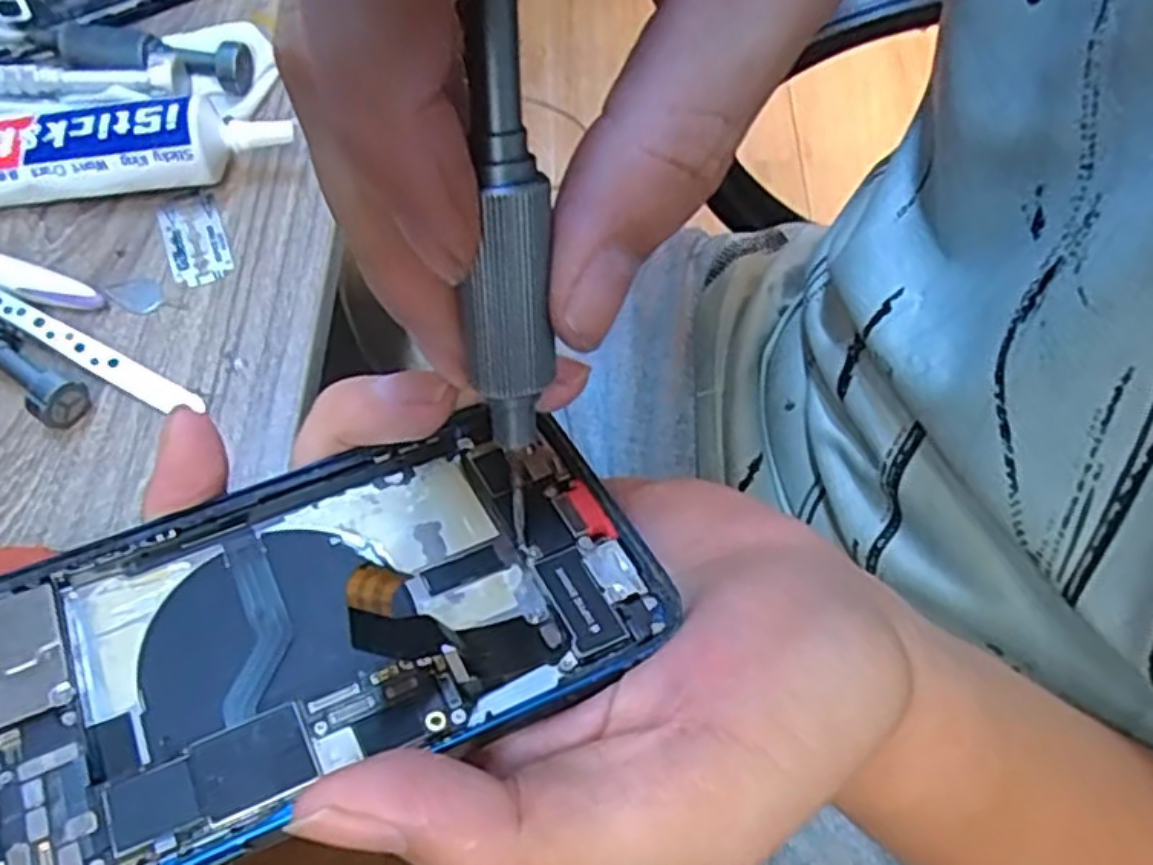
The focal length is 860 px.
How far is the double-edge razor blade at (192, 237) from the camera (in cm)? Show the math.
Edges: (186, 201), (207, 286)
Physical size ≈ 3.2 cm
Size in pixels = sqrt((207 - 186)^2 + (286 - 201)^2) = 88 px
Depth = focal length * physical size / size in pixels = 860 * 3.2 / 88 = 31.3 cm
